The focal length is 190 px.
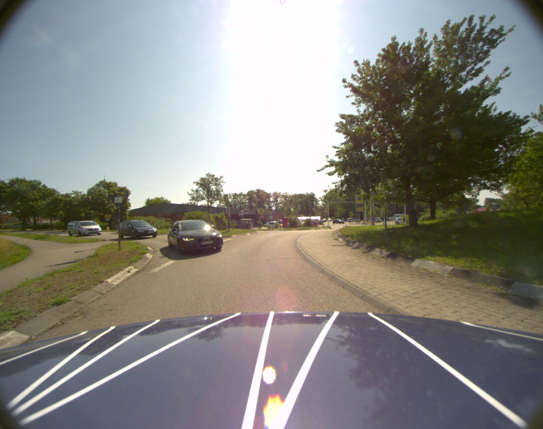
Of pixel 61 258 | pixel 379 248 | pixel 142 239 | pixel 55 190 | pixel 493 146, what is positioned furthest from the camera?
pixel 55 190

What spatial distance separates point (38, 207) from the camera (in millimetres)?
48284

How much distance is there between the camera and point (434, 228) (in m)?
9.46

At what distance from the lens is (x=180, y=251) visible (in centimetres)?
789

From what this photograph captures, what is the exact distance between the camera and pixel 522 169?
52.1 ft

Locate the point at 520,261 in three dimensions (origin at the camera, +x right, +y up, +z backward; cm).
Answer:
(614, -111, -472)

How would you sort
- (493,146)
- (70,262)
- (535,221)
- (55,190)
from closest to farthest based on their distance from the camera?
(535,221) → (493,146) → (70,262) → (55,190)

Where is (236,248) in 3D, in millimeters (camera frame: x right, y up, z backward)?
(-1837, -1602, -9682)

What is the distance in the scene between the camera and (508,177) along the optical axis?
548 inches

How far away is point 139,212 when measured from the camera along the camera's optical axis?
56.0m

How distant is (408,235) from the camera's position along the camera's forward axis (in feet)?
30.8

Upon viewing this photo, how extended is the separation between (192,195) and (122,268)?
37.3ft

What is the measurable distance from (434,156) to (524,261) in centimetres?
422

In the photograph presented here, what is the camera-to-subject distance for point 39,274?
6.32 metres

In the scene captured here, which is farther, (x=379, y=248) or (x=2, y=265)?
(x=2, y=265)

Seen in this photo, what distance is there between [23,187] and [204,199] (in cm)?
6928

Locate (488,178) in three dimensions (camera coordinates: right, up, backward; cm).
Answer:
(1498, 263, -1321)

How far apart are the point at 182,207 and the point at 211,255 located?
47974mm

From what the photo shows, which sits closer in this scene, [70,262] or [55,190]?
[70,262]

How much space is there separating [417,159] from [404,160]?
46cm

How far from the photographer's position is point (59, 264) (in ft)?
25.7

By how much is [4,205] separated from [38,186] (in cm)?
1303

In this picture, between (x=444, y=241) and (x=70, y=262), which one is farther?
(x=70, y=262)
